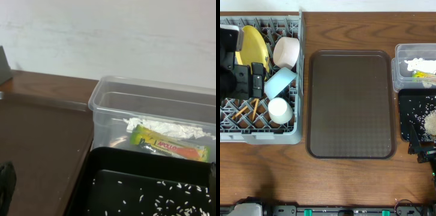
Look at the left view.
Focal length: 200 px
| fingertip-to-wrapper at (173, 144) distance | 23.4 centimeters |
